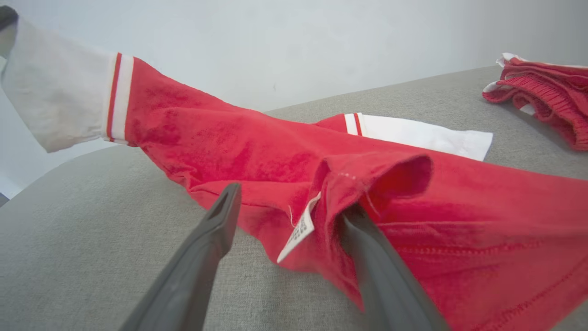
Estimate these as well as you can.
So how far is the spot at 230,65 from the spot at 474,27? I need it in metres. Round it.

roughly 0.55 m

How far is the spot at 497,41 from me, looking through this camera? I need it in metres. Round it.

roughly 0.46 m

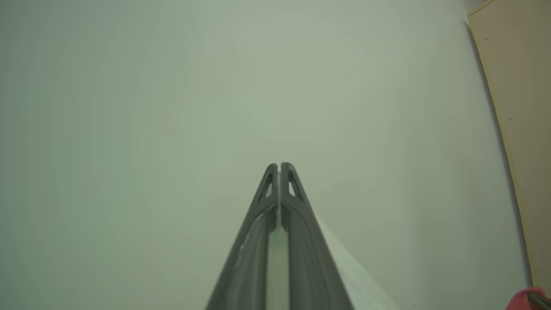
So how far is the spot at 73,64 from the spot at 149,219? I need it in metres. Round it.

roughly 0.31 m

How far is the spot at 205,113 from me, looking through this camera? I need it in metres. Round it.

roughly 0.42 m

